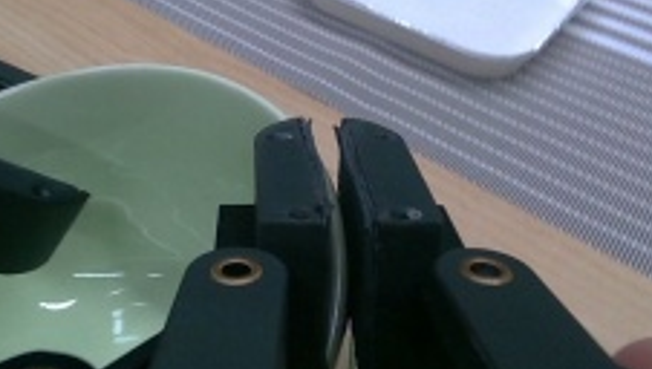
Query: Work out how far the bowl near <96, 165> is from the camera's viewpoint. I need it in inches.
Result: Approximately 6.4 inches.
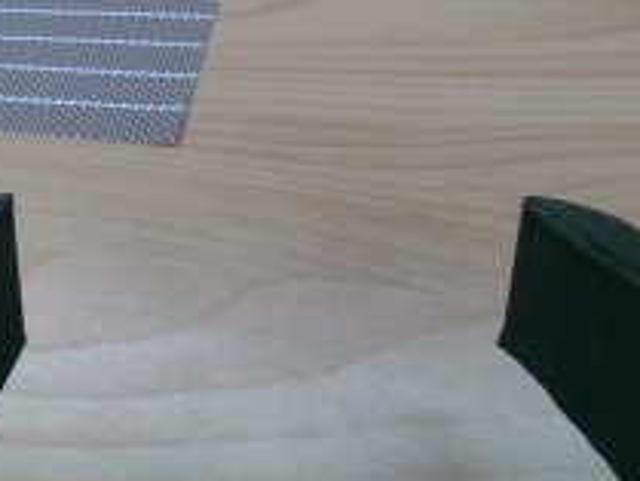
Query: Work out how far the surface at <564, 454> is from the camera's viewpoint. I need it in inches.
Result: Approximately 5.5 inches.
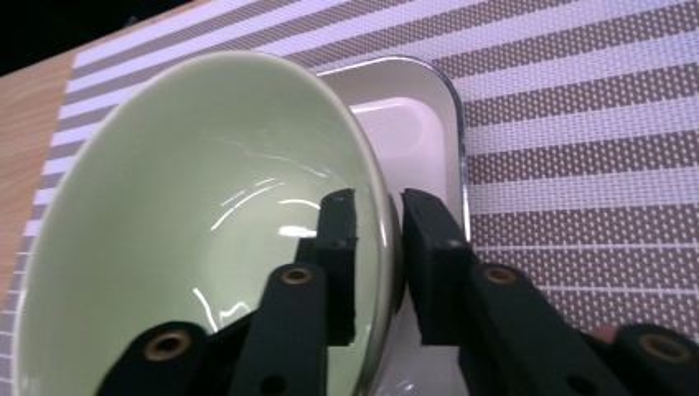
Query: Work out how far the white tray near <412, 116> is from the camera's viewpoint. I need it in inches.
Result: Approximately 5.7 inches.
